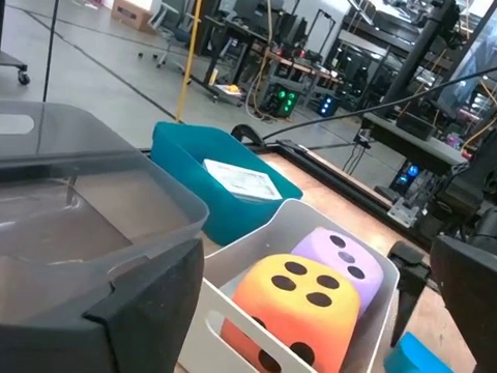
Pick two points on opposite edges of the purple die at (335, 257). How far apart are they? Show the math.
Physical size ≈ 7.7 cm
Endpoints: (310, 234), (374, 294)
Apparent size = sqrt((374 - 310)^2 + (294 - 234)^2) = 88 px
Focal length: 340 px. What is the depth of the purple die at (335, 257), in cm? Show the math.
Depth = focal length * physical size / apparent size = 340 * 7.7 / 88 = 29.8 cm
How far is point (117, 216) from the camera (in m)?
0.329
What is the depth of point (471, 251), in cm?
9.0
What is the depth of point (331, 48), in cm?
485.5
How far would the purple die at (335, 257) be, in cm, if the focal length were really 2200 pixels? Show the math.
Depth = focal length * physical size / apparent size = 2200 * 7.7 / 88 = 192.5 cm
